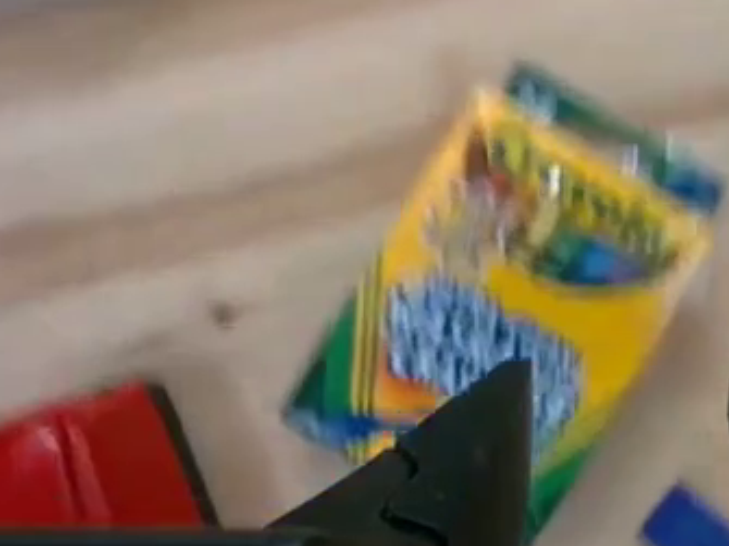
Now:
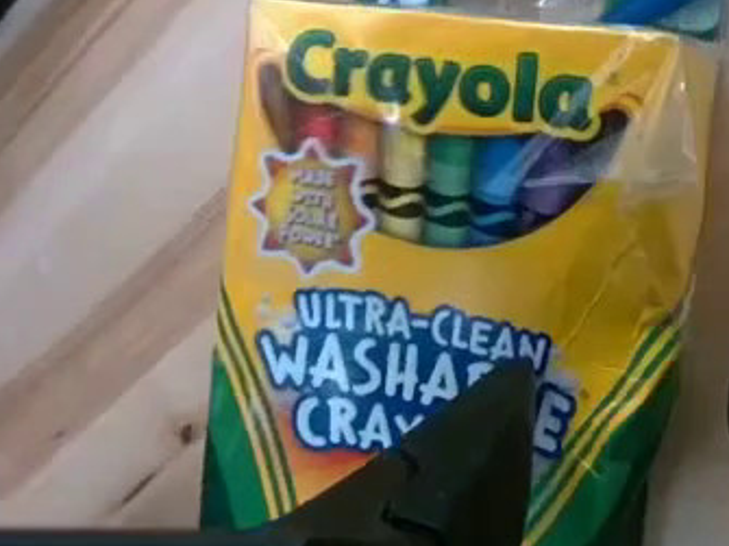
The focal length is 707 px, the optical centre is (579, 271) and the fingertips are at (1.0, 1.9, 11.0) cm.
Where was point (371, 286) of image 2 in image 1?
[482, 284]
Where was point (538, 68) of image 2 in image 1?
[636, 211]
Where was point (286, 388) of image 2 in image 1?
[395, 328]
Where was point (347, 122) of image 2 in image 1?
[515, 183]
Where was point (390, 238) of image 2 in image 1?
[511, 261]
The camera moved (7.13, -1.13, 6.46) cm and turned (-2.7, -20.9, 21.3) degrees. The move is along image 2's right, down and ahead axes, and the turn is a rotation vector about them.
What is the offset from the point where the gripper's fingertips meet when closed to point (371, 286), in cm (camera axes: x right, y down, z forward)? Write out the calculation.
In image 1: (482, 284)
Lens distortion: small
Corrected for the turn = (482, 284) rotated by (2.7, 20.9, -21.3) degrees = (743, 237)
Disparity in x = 743 − 371 = 372 px
Pixels from centre = 743 − 579 = 164 px
Depth = (focal length × move right − pixels from centre × move ahead) ÷ disparity = (707 × 7.13 − 164 × 6.46) ÷ 372 = (5040.91 − 1059.44) ÷ 372 = 3981.47 ÷ 372 = 10.7 cm
Right of the camera = (x − centre x) × depth ÷ focal length = (371 − 579) × 10.7 ÷ 707 = -3.1 cm
Down from the camera = (y − centre y) × depth ÷ focal length = (286 − 271) × 10.7 ÷ 707 = 0.2 cm
From the fingertips = (right, down, depth) − fingertips = (-3.1, 0.2, 10.7) − (1.0, 1.9, 11.0) = (-4.1, -1.7, -0.3) cm
Would the fingertips close on that exact spot? maybe
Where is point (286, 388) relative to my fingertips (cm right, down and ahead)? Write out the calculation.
In image 1: (395, 328)
Lens distortion: small
Corrected for the turn = (395, 328) rotated by (2.7, 20.9, -21.3) degrees = (678, 308)
Disparity in x = 678 − 286 = 392 px
Pixels from centre = 678 − 579 = 99 px
Depth = (focal length × move right − pixels from centre × move ahead) ÷ disparity = (707 × 7.13 − 99 × 6.46) ÷ 392 = (5040.91 − 639.54) ÷ 392 = 4401.37 ÷ 392 = 11.2 cm
Right of the camera = (x − centre x) × depth ÷ focal length = (286 − 579) × 11.2 ÷ 707 = -4.6 cm
Down from the camera = (y − centre y) × depth ÷ focal length = (388 − 271) × 11.2 ÷ 707 = 1.9 cm
From the fingertips = (right, down, depth) − fingertips = (-4.6, 1.9, 11.2) − (1.0, 1.9, 11.0) = (-5.6, 0.0, 0.2) cm
Would the fingertips close on that exact spot? no
